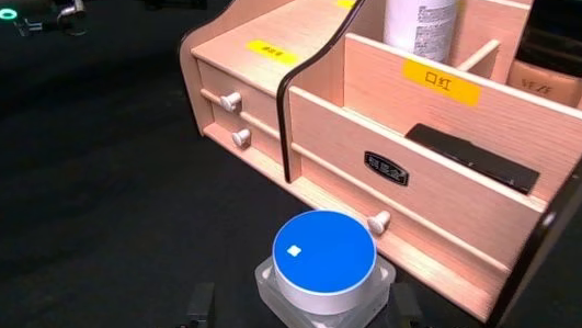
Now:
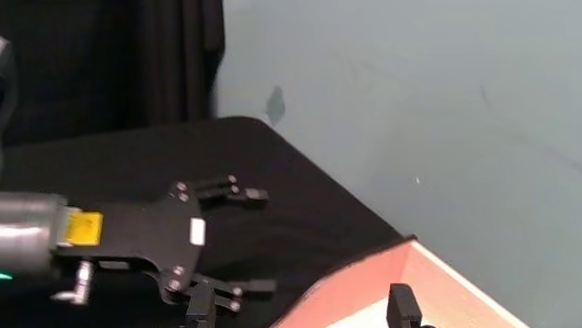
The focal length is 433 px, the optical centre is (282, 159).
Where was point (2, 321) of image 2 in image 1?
[22, 105]
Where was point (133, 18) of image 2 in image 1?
out of view
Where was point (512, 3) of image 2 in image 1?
out of view
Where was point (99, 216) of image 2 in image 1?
out of view
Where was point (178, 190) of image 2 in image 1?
out of view
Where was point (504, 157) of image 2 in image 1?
out of view
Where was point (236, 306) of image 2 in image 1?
out of view
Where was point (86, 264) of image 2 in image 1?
out of view
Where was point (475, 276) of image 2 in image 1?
out of view
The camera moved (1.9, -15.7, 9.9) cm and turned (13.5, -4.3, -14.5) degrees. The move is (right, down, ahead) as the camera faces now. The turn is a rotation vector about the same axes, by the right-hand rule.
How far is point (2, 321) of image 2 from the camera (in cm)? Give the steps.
Same point in image 1: (22, 105)
Lens distortion: small
Without the rotation = (22, 105) rotated by (-13.5, 4.3, 14.5) degrees = (76, 151)
Shift in y = 151 - 321 = -170 px
Pixels from centre = 151 - 159 = -8 px
Depth = (focal length × move down - pixels from centre × move ahead) / shift = (433 × (-15.7) - (-8) × 9.9) / (-170) = (-6798.1 - (-79.2)) / (-170) = -6718.9 / (-170) = 39.5 cm
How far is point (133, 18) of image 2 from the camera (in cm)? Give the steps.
Same point in image 1: out of view, so can't triangulate
Depth ≈ 87.3 cm
